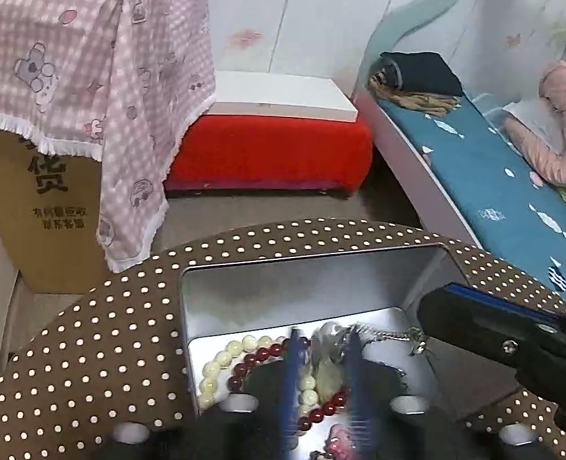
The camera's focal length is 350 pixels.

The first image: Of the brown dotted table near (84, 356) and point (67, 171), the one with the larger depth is point (67, 171).
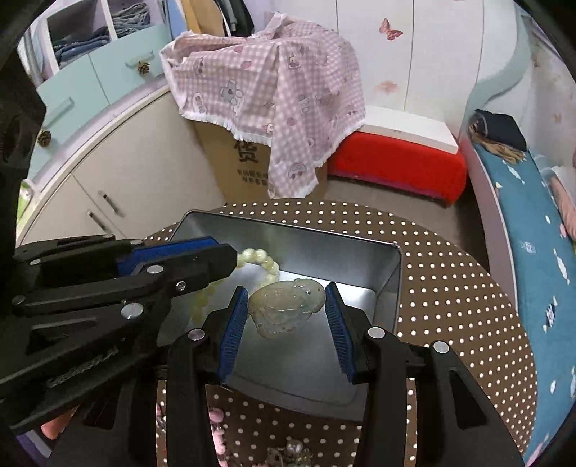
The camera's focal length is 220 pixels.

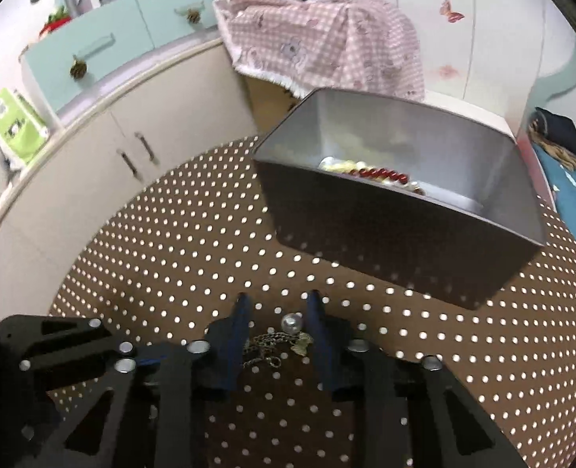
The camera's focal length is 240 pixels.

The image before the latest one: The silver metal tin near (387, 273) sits 12.7 centimetres from the camera.
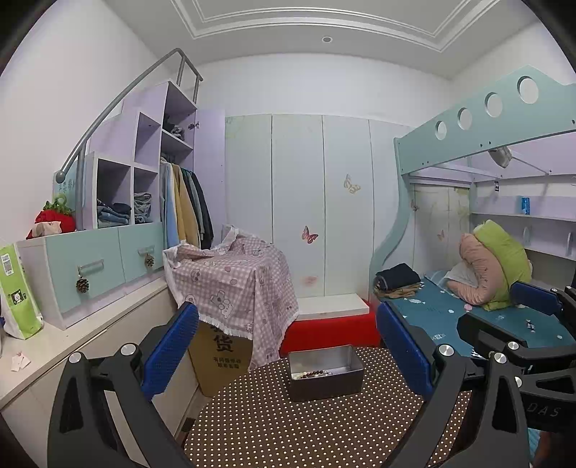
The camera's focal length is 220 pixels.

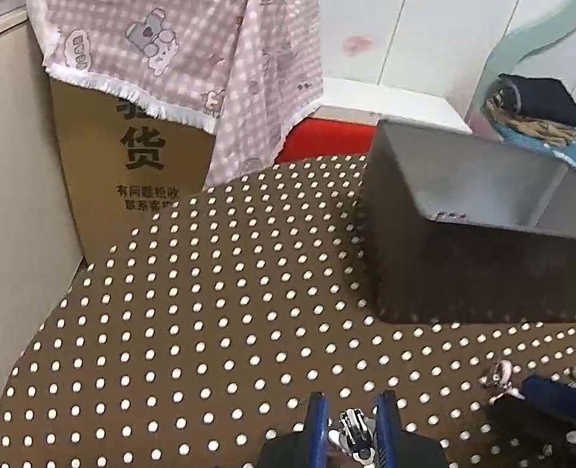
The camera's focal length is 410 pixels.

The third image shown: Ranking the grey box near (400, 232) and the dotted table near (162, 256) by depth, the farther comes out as the dotted table.
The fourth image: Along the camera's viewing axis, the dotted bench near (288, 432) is 27.7 centimetres out.
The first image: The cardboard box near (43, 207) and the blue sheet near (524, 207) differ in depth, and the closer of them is the cardboard box.
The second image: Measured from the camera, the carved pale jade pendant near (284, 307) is 10.7 centimetres away.
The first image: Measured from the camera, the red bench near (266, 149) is 118.7 centimetres away.
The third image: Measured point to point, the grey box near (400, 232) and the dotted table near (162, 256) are 16.0 centimetres apart.
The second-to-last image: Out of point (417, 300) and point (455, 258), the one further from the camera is point (455, 258).
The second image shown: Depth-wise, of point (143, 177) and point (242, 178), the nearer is point (143, 177).
